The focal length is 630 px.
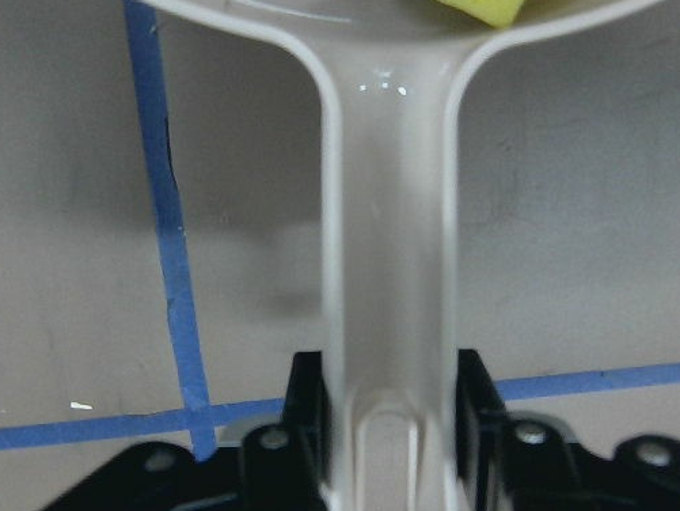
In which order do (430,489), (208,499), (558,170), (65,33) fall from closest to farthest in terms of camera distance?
(208,499)
(430,489)
(65,33)
(558,170)

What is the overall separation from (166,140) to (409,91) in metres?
0.102

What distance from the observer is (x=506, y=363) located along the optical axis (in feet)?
0.828

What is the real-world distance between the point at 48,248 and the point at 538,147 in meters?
0.182

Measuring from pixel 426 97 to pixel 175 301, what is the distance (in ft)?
0.416

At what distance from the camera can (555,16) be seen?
0.149m

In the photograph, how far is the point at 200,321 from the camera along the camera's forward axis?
235 mm

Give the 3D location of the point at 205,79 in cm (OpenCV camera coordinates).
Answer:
(-4.6, -6.1, 21.7)

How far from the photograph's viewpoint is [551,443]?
105 mm

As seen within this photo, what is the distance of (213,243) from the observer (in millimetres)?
229

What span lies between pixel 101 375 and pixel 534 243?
6.77 inches

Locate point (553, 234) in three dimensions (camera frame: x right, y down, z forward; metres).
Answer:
(0.082, -0.008, 0.243)

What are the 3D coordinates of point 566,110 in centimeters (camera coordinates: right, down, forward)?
(8.4, -5.4, 23.3)

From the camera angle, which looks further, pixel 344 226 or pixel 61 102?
pixel 61 102

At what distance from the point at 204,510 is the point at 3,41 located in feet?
0.587

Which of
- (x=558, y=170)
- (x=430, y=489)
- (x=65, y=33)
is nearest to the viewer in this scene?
(x=430, y=489)

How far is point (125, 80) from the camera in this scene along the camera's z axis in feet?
0.703

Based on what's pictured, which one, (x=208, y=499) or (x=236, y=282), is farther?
(x=236, y=282)

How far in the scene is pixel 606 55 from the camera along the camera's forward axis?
23.0 centimetres

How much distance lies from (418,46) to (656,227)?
0.145 metres

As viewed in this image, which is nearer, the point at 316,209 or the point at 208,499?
the point at 208,499

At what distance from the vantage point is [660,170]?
0.242 meters

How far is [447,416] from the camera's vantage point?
0.144 metres
